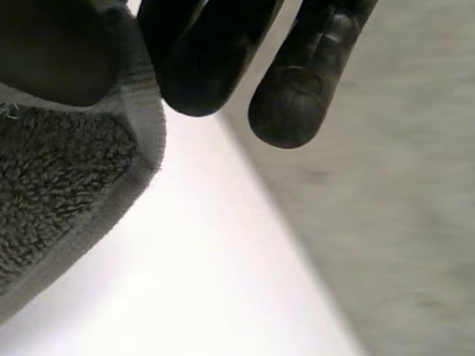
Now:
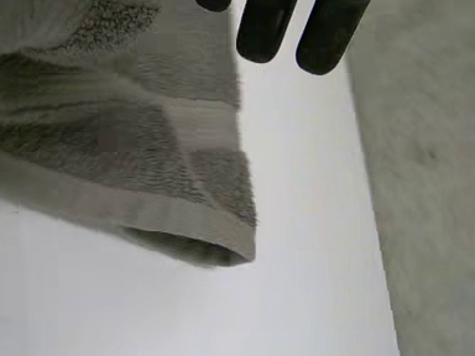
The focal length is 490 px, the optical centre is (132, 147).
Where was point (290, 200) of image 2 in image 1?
[212, 278]
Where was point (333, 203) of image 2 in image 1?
[251, 255]
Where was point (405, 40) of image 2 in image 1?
[255, 82]
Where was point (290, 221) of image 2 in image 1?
[219, 299]
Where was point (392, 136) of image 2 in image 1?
[278, 168]
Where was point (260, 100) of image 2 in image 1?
[152, 197]
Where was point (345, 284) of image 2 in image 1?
[290, 327]
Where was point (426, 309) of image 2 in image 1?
[365, 312]
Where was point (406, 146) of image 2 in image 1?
[292, 173]
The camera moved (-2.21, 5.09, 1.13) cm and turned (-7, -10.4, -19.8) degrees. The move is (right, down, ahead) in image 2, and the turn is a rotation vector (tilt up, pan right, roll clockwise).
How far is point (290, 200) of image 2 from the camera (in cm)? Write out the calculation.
In image 1: (212, 278)
Lens distortion: small
Corrected for the turn = (212, 278) rotated by (7, 10.4, 19.8) degrees = (261, 255)
Parallax in y = 255 - 200 = 55 px
Pixels from centre = 255 - 147 = 108 px
Depth = (focal length · move down - pixels from centre · move ahead) / parallax = (490 · 5.09 - 108 · 1.13) / 55 = (2494.1 - 122.04) / 55 = 2372.06 / 55 = 43.1 cm
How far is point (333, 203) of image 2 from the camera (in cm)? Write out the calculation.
In image 1: (251, 255)
Lens distortion: small
Corrected for the turn = (251, 255) rotated by (7, 10.4, 19.8) degrees = (309, 249)
Parallax in y = 249 - 203 = 46 px
Pixels from centre = 249 - 147 = 102 px
Depth = (focal length · move down - pixels from centre · move ahead) / parallax = (490 · 5.09 - 102 · 1.13) / 46 = (2494.1 - 115.26) / 46 = 2378.84 / 46 = 51.7 cm
